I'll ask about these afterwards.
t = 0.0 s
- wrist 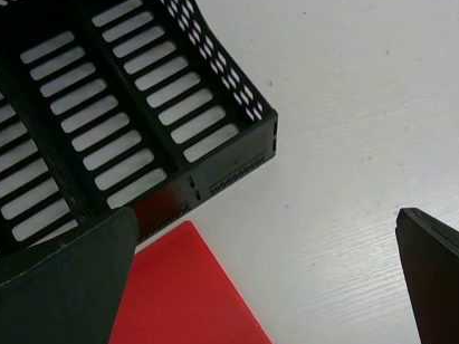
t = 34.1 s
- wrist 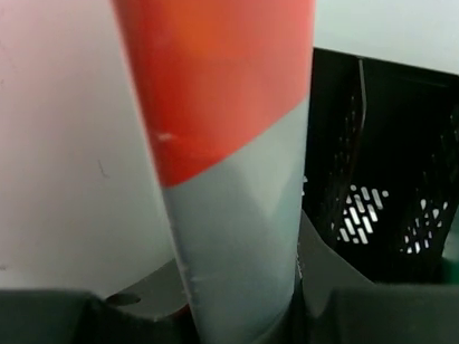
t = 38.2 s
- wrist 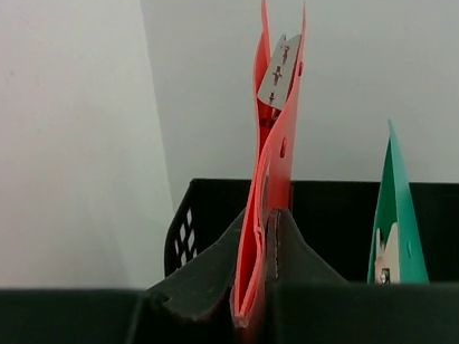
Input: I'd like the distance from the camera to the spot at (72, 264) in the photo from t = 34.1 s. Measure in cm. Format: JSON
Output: {"estimate_cm": 40.3}
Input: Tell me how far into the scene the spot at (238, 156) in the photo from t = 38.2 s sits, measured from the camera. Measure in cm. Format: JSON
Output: {"estimate_cm": 54.0}
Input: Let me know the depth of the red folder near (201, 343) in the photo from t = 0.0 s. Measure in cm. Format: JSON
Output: {"estimate_cm": 35.9}
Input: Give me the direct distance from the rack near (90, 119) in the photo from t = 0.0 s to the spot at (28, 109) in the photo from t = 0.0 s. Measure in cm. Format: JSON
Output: {"estimate_cm": 5.4}
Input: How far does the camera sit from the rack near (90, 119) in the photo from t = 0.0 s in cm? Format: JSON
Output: {"estimate_cm": 44.2}
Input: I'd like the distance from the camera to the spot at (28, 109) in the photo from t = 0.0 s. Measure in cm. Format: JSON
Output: {"estimate_cm": 42.0}
